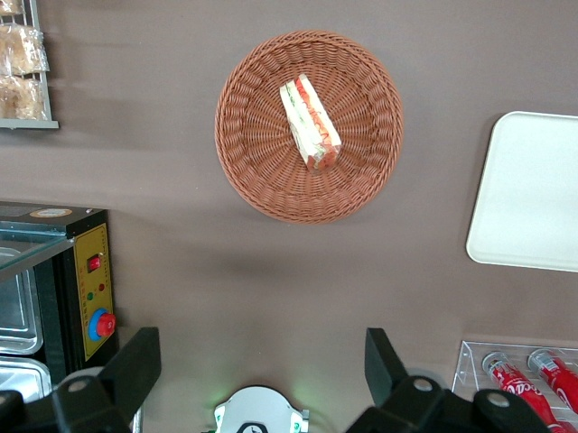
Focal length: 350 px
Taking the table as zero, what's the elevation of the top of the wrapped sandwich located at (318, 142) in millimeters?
133 millimetres
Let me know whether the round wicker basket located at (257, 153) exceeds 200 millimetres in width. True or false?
true
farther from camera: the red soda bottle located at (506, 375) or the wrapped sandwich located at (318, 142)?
the red soda bottle
